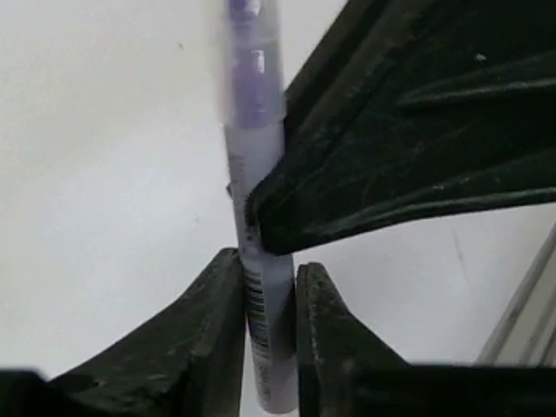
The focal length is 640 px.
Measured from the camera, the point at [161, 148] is 0.54 meters away.
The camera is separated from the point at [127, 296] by 0.46 meters.
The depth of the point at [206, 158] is 0.55 meters.
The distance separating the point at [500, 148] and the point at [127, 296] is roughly 0.38 meters.
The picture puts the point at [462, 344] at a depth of 0.56 meters.
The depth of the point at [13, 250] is 0.45 meters.
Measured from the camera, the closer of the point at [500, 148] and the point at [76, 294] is the point at [500, 148].
